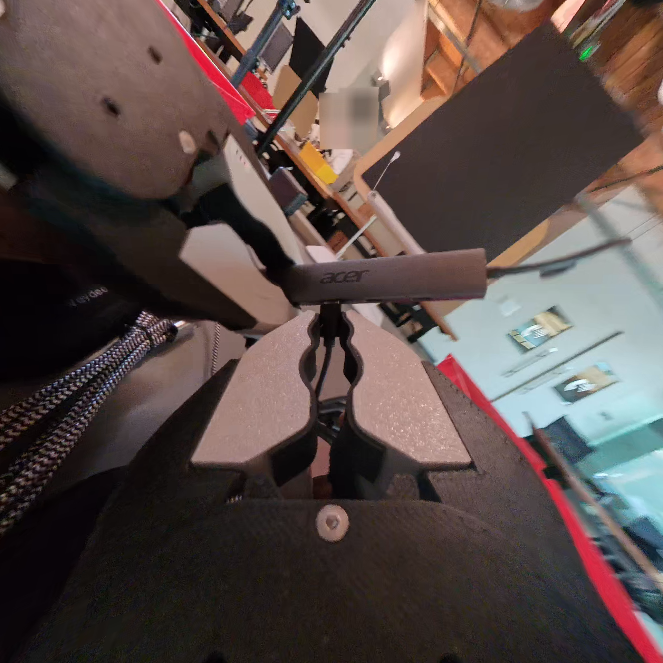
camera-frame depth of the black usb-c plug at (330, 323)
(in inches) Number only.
5.2
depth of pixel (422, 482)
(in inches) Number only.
2.4
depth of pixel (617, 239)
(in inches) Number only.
143.0
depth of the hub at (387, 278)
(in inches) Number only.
5.0
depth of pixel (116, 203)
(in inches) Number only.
2.7
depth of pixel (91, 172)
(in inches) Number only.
2.4
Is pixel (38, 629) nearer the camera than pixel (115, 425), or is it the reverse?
pixel (38, 629)
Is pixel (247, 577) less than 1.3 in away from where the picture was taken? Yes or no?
No.
